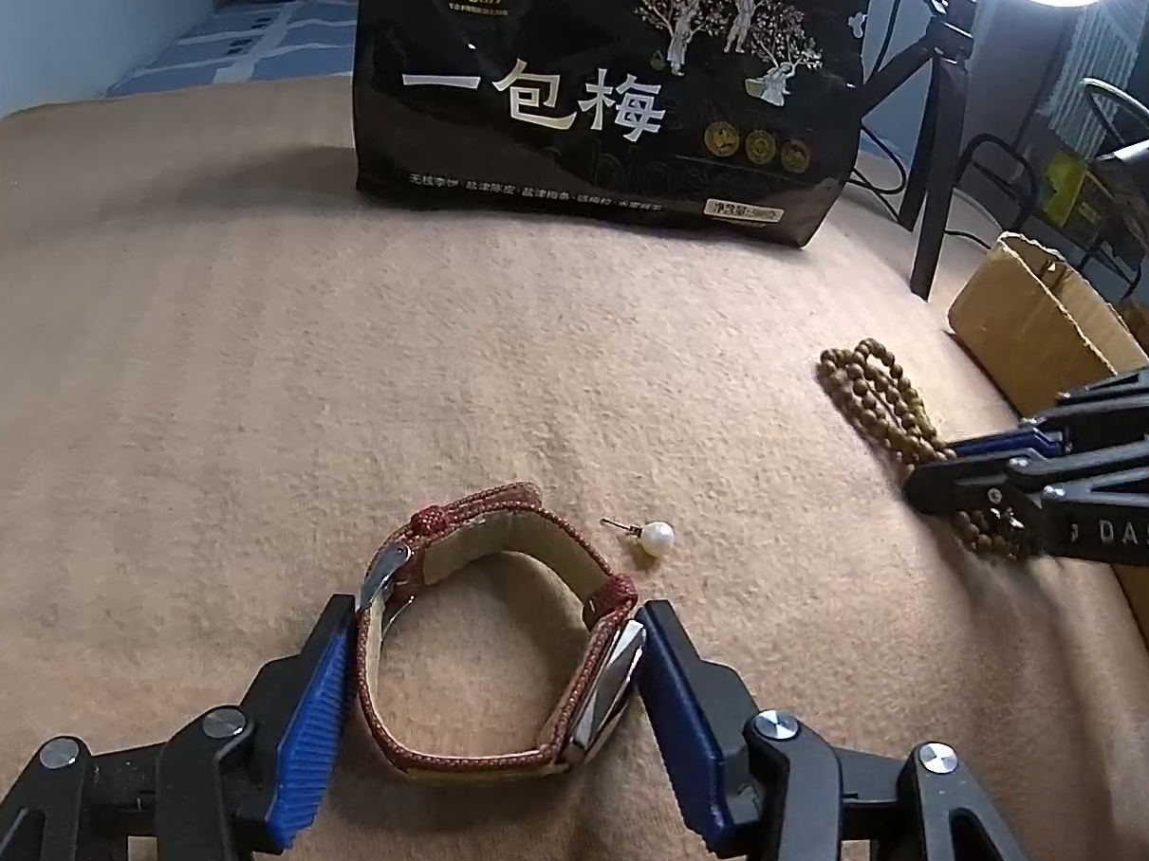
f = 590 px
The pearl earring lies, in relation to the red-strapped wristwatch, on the right side of it in the image.
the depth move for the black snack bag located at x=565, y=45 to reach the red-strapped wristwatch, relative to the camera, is closer
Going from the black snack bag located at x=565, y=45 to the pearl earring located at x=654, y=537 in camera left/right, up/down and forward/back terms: 0.011 m right, 0.186 m down and 0.052 m back.
